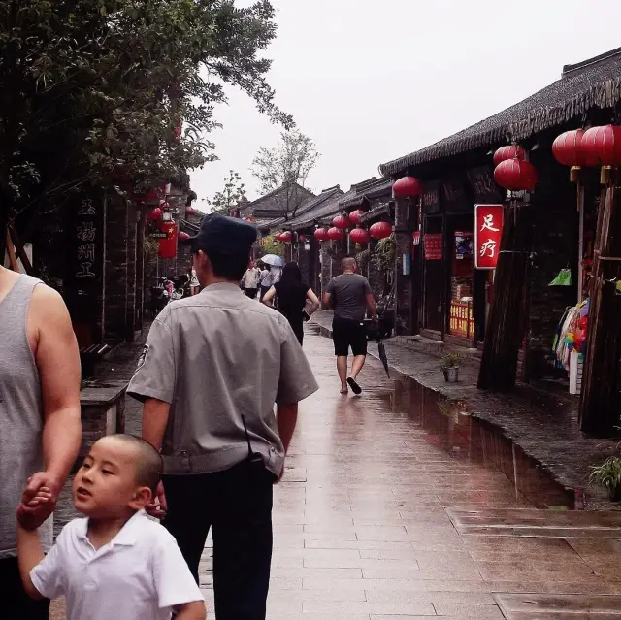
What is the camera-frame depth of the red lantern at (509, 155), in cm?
1278.9
